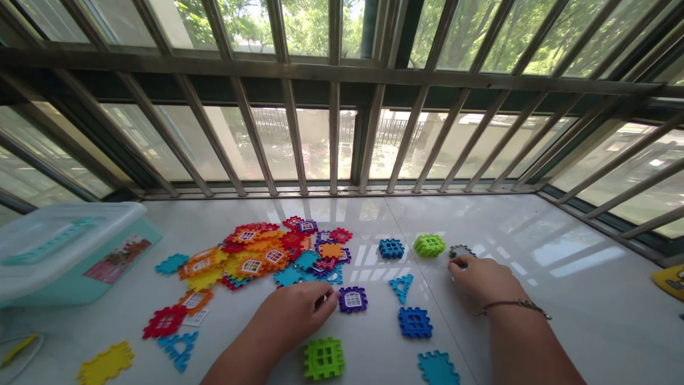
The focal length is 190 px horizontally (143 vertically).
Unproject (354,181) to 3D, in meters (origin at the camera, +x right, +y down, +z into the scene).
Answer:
(0.047, -0.050, 0.693)

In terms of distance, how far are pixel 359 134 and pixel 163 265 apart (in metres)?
0.633

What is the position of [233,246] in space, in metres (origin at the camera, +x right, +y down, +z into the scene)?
(-0.247, 0.163, 0.433)

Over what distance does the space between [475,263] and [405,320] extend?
18.8cm

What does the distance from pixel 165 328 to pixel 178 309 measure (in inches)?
1.39

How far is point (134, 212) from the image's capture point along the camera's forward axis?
15.70 inches

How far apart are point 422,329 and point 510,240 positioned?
899mm

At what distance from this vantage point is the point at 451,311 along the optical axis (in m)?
0.330

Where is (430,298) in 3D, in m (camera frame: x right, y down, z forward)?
(0.174, 0.275, 0.349)

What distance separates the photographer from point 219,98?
650mm

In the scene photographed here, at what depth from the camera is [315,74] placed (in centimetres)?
40.2

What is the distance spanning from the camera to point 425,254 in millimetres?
430

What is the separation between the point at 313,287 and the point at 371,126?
1.567 feet

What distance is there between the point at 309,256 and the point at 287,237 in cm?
9.6

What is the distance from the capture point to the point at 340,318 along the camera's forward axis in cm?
31.9

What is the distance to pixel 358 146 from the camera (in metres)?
0.593

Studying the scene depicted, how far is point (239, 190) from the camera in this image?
616 mm

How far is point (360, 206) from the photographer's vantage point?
2.890 feet
